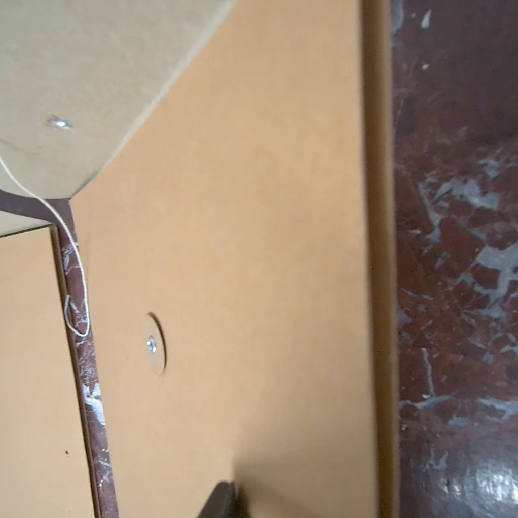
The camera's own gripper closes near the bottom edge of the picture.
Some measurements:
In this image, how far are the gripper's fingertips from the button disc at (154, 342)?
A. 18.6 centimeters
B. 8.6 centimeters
B. 8.6 centimeters
